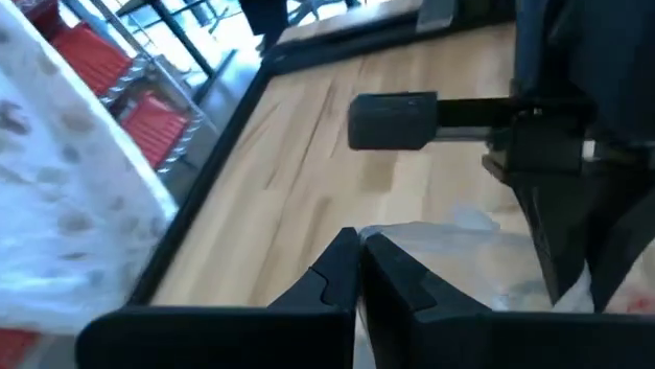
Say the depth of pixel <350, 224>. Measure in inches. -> roughly 14 in
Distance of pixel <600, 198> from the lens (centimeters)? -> roughly 12 cm
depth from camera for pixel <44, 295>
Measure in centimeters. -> roughly 97 cm
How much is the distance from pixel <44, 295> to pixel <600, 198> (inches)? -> roughly 51 in
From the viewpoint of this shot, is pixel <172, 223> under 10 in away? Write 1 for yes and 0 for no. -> 0
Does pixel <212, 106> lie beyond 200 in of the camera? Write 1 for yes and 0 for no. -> 0
